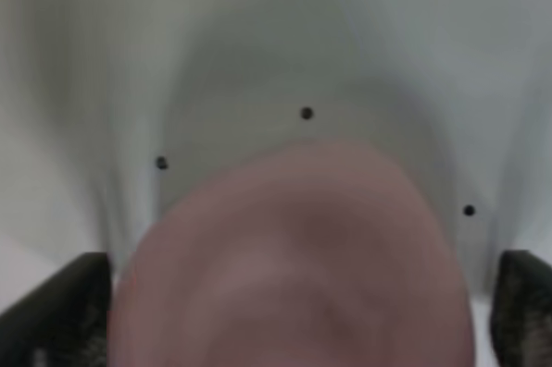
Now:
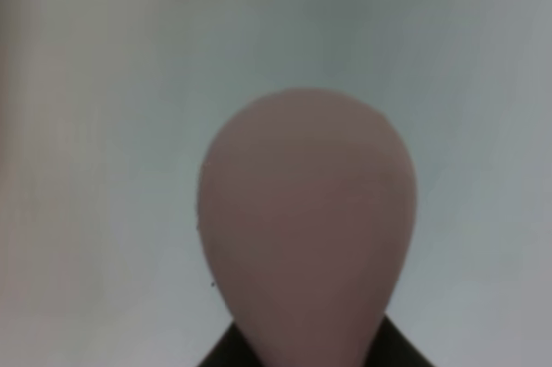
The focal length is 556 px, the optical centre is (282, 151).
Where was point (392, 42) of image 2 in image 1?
out of view
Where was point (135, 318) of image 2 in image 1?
out of view
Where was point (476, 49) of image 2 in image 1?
out of view
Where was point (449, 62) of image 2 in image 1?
out of view
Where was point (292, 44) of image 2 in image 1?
out of view
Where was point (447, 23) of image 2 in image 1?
out of view
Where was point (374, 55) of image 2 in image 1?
out of view
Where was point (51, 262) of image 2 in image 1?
out of view
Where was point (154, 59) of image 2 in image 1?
out of view
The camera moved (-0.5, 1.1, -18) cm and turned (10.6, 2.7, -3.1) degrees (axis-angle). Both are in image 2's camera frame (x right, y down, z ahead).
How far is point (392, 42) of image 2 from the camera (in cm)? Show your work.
Match in image 1: out of view, so can't triangulate
Depth by eye: about 28.9 cm
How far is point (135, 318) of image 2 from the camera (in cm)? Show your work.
Match in image 1: out of view, so can't triangulate
Depth by eye: about 31.1 cm
